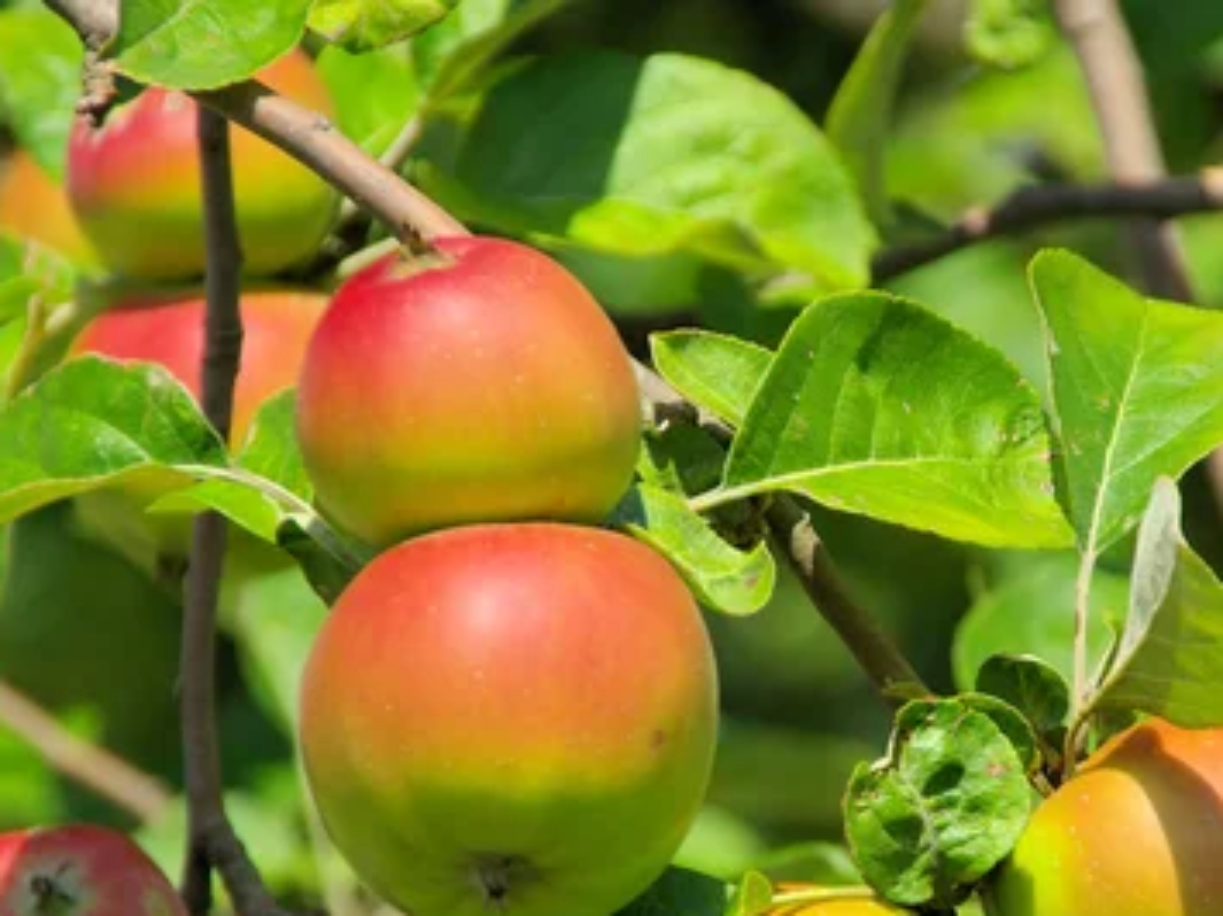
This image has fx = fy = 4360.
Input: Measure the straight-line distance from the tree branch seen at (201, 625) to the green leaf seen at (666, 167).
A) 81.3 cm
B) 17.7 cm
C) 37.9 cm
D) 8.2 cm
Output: B) 17.7 cm
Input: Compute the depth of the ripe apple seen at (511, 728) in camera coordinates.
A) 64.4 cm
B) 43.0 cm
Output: A) 64.4 cm
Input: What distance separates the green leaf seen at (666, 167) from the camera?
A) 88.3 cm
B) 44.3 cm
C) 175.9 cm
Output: A) 88.3 cm
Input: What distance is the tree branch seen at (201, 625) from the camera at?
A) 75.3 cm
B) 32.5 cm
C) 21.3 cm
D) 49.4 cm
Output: A) 75.3 cm
